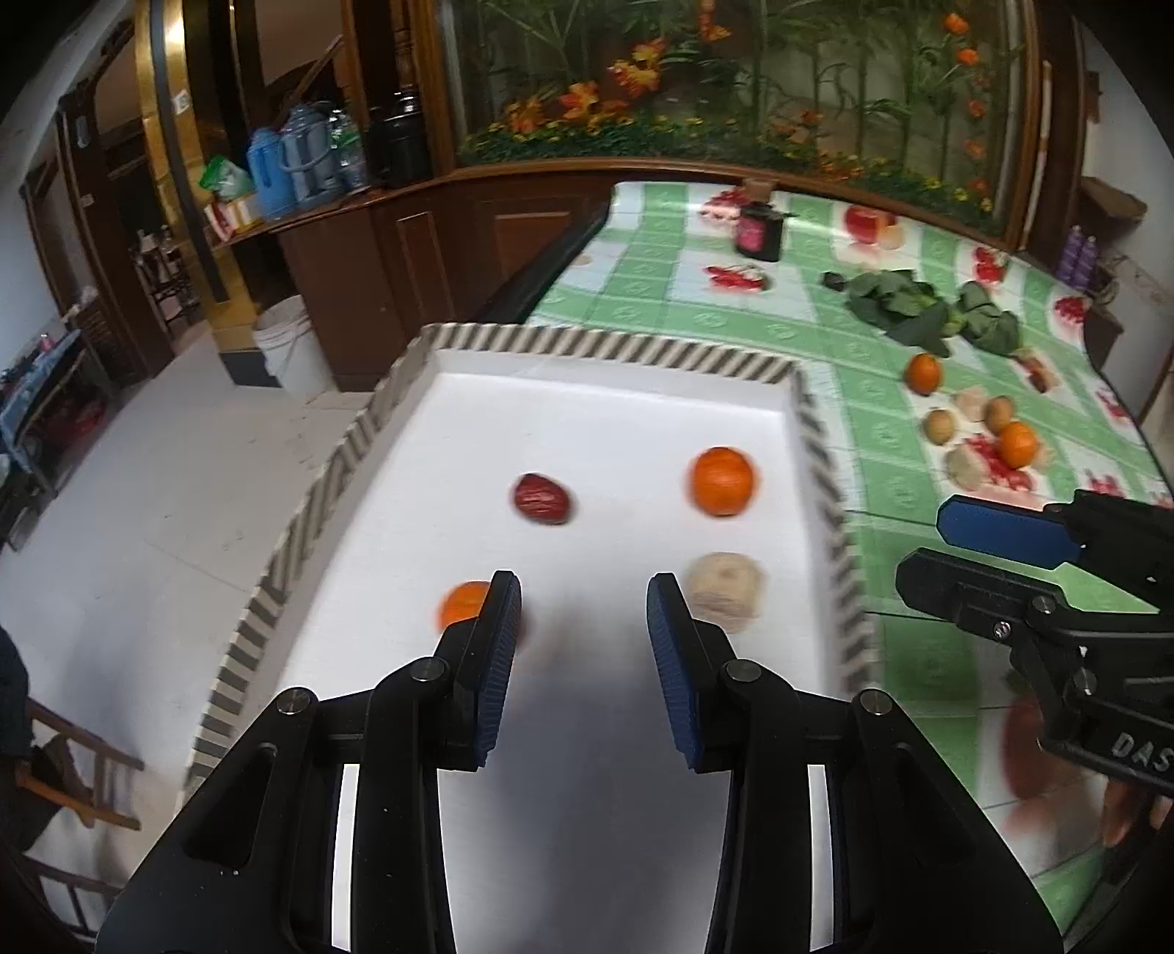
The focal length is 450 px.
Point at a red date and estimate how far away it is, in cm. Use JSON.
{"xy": [541, 500], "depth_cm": 19.7}
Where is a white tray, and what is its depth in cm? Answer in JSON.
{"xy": [602, 344], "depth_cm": 25.3}
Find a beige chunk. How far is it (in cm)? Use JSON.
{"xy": [723, 594], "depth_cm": 15.5}
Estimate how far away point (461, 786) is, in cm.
13.0
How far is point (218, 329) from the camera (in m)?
1.543
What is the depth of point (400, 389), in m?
0.236
